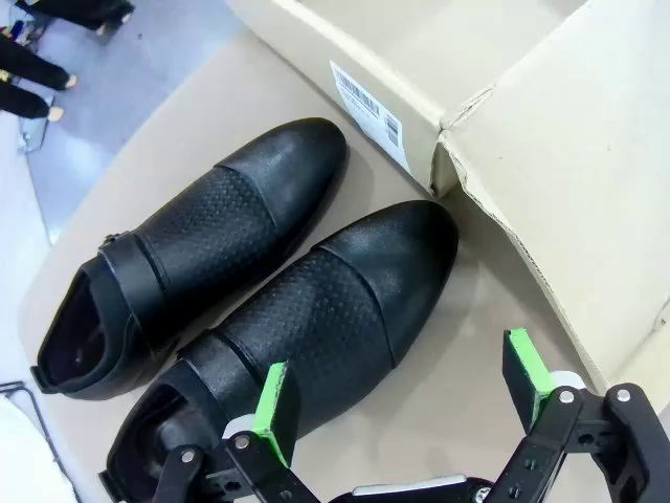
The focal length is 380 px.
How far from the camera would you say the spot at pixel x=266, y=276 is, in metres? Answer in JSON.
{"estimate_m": 0.244}
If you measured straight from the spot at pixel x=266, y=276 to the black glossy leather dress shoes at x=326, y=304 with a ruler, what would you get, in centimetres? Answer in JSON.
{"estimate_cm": 5.8}
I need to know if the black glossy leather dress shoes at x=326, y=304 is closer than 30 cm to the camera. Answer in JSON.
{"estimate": true}
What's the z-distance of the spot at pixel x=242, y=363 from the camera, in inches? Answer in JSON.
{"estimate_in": 7.1}
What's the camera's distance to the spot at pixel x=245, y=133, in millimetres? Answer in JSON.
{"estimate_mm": 284}
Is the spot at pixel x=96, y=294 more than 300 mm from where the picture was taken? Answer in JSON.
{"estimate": false}
